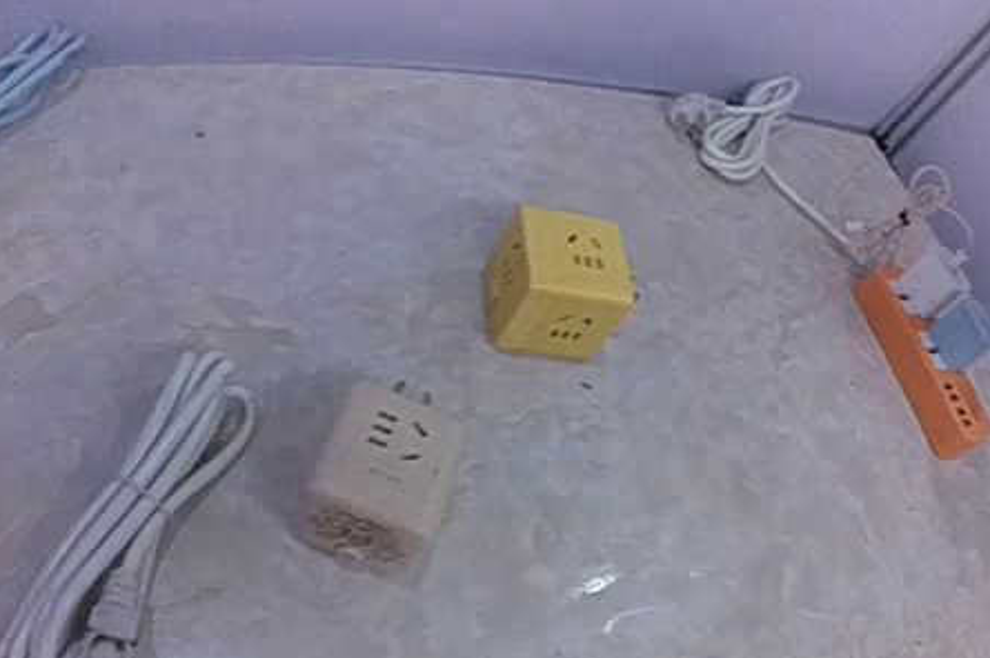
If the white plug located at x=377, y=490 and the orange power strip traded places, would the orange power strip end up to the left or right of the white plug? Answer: left
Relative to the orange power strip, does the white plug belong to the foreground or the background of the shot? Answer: the foreground
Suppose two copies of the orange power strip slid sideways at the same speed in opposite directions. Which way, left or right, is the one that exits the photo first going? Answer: right
